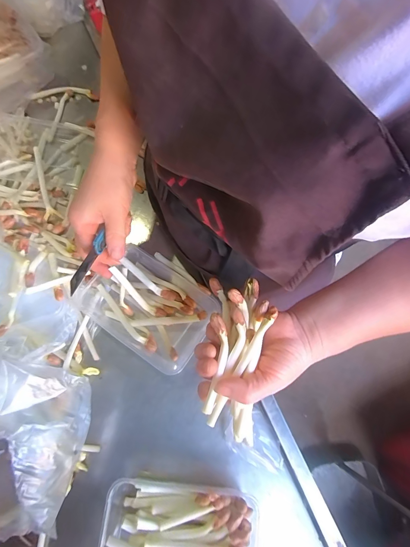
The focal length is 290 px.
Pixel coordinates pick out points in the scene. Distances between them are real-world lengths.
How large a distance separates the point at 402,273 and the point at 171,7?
261 mm

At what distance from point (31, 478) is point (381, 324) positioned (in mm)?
350

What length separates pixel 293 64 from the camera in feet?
0.419

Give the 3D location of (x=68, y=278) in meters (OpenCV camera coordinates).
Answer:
(-0.192, 0.006, 0.407)

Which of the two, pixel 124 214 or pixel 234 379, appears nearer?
pixel 234 379

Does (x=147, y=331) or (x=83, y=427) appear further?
(x=147, y=331)

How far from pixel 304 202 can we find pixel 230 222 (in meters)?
0.081

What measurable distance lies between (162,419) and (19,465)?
15.6 centimetres

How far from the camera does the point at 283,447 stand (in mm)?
354

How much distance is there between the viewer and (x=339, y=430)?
1.102 metres

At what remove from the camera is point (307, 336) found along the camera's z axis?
10.74 inches

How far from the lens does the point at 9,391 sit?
0.884ft

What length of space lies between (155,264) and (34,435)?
23.6 cm

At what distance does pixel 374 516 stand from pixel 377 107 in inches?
54.65

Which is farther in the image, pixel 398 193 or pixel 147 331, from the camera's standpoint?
pixel 147 331

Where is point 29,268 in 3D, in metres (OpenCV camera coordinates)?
(-0.242, -0.006, 0.397)

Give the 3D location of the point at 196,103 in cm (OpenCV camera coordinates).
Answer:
(-0.5, -10.4, 17.6)

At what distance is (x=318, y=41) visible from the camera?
12.8cm

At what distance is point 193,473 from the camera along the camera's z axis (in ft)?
1.164

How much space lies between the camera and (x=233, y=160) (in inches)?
6.32

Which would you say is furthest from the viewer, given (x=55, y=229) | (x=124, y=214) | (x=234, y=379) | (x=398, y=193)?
(x=55, y=229)

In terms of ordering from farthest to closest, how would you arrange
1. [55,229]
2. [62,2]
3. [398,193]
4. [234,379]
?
[62,2] → [55,229] → [234,379] → [398,193]

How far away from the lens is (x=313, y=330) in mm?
274
